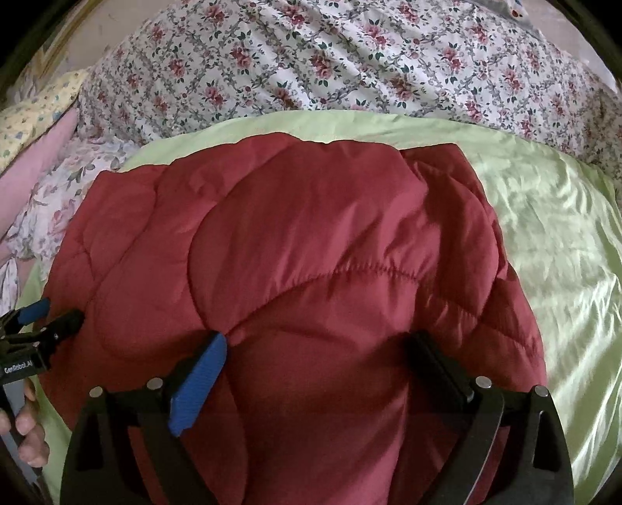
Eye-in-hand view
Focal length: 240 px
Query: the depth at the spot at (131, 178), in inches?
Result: 7.6 in.
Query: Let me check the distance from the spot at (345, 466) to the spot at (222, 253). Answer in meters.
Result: 0.112 m.
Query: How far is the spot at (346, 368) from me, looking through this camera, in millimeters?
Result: 87 mm.
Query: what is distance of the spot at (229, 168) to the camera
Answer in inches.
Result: 6.4 in.
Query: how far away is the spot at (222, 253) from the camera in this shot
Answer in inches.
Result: 4.5 in.
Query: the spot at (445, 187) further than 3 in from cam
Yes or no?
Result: Yes.
